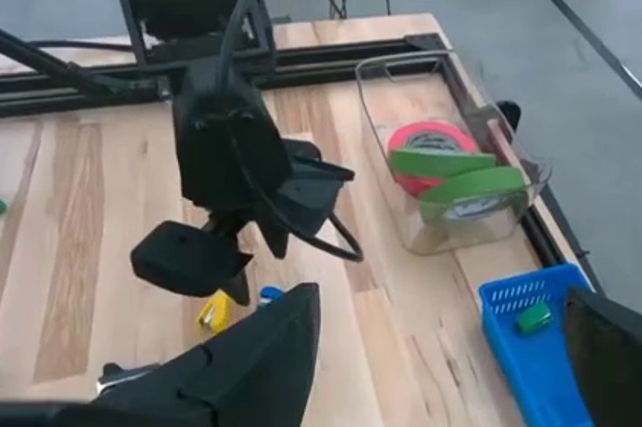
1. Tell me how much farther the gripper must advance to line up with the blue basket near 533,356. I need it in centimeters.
33cm from the fingertips.
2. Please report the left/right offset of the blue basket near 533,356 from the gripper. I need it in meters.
Around 0.13m to the right.
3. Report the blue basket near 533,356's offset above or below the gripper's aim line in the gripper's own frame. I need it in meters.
You'd move 0.25m down.
